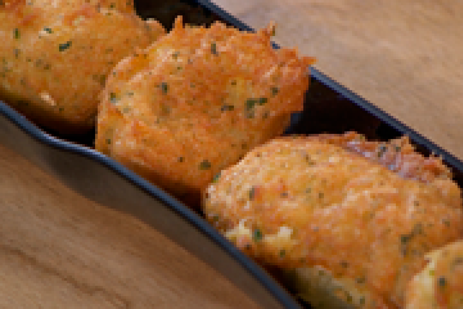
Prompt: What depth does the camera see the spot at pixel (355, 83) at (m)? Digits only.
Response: 0.259

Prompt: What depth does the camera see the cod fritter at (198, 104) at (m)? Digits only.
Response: 0.200

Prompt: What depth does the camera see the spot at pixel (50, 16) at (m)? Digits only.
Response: 0.215

